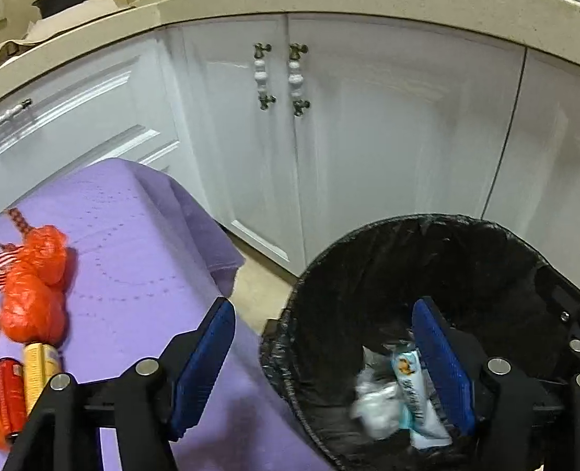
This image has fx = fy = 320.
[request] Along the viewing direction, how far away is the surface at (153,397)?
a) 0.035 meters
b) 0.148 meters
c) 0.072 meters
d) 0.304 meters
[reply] c
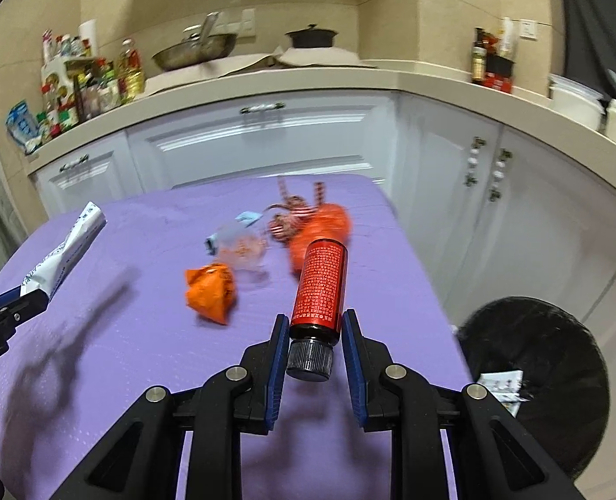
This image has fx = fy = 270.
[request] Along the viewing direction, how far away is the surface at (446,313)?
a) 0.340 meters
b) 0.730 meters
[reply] b
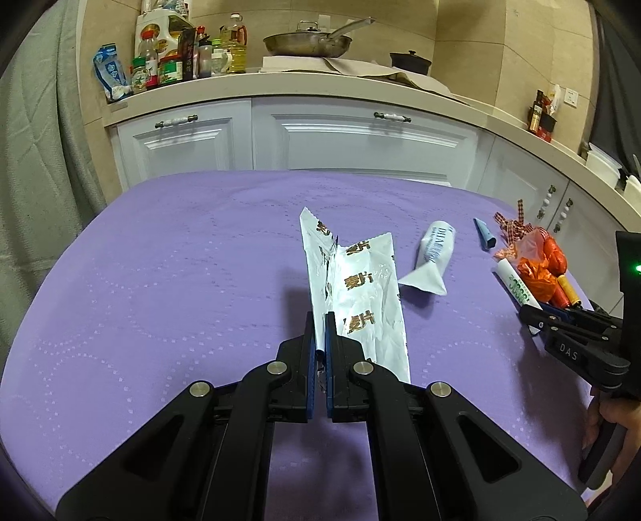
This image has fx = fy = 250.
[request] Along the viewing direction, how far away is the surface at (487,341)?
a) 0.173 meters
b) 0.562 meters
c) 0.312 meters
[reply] a
